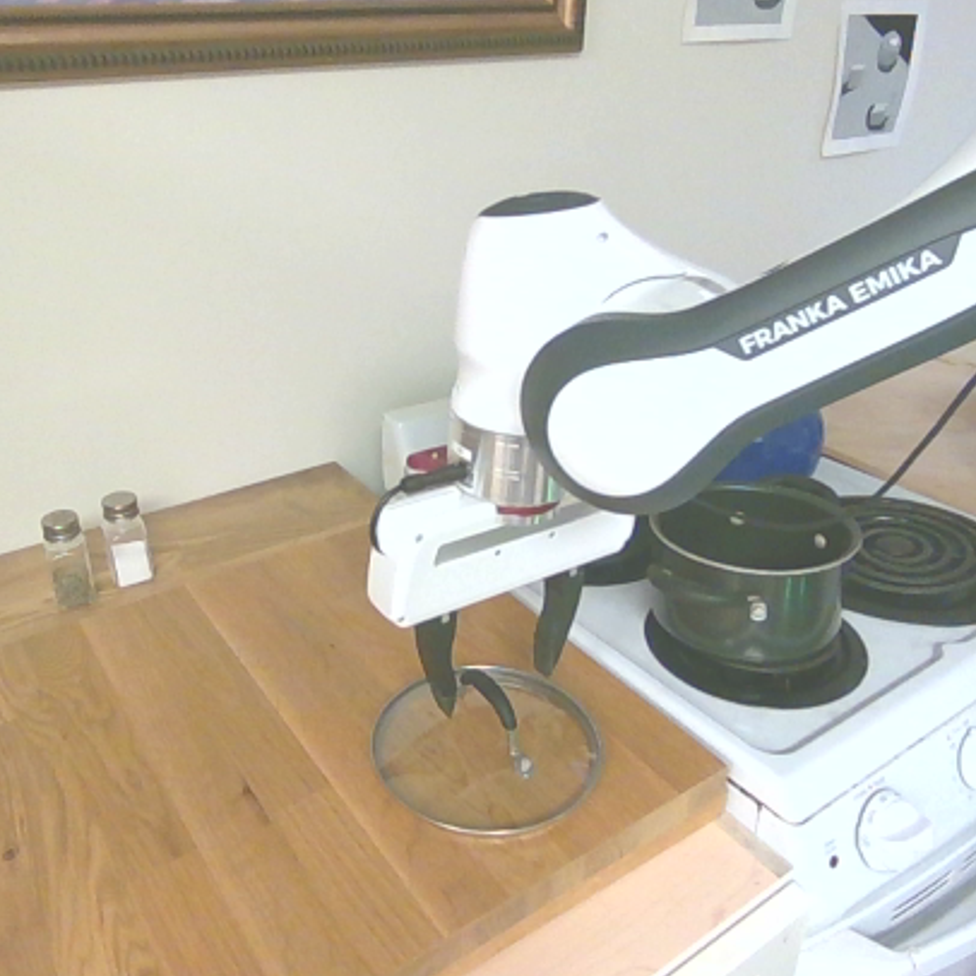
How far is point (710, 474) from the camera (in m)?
0.44
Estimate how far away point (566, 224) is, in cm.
51.3
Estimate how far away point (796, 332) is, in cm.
40.0
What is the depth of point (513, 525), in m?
0.61
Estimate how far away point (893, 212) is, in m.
0.39
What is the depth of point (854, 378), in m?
0.40
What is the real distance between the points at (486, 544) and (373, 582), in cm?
7.5
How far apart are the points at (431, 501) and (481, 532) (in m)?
0.04
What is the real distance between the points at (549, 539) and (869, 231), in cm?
30.1
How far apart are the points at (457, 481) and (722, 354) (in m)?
0.21
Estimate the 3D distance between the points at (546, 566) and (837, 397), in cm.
27.0
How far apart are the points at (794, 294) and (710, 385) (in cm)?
5.0
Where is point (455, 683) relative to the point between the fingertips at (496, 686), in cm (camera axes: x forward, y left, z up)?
-4.1, 3.1, 1.2
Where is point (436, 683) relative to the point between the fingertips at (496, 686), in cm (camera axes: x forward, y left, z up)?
-3.3, 4.4, 1.0
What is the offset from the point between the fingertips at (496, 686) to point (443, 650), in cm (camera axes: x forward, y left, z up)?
-6.1, 4.0, 3.9
